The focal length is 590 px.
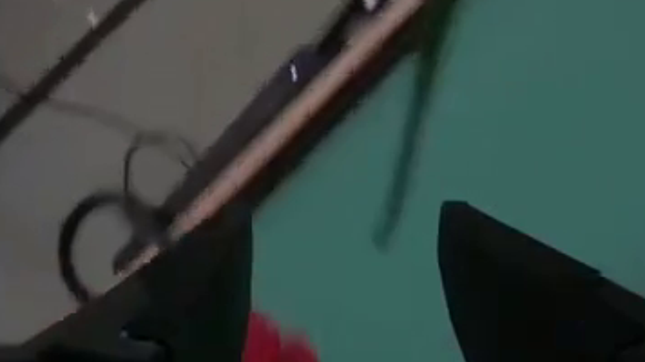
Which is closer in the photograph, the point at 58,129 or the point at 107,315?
the point at 107,315

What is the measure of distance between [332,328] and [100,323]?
399mm

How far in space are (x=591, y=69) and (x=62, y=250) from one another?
1375 millimetres

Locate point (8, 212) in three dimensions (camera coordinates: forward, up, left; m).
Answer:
(1.553, -0.086, 0.848)

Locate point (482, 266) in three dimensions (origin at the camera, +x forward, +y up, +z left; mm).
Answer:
(89, -12, -23)

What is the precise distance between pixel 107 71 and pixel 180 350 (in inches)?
66.91

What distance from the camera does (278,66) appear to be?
4.966 ft

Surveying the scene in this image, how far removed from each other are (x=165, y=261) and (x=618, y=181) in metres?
0.43

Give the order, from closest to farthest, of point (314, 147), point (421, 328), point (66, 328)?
point (66, 328) → point (421, 328) → point (314, 147)

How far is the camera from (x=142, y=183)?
1.50 metres

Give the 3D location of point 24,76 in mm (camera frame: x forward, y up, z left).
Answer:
(1676, 307, 884)

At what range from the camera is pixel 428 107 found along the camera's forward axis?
0.48 m

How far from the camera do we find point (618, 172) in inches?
17.31

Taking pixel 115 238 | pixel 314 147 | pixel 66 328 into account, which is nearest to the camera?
pixel 66 328

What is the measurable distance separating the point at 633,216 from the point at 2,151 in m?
1.64

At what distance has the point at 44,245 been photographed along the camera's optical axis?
1.50 meters

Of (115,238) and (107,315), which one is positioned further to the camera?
(115,238)

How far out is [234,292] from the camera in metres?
0.09

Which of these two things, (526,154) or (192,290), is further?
(526,154)

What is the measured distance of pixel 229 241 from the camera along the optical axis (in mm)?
86

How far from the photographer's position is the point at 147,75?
159.1cm

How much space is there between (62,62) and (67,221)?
0.49 meters

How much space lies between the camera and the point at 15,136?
162.0cm
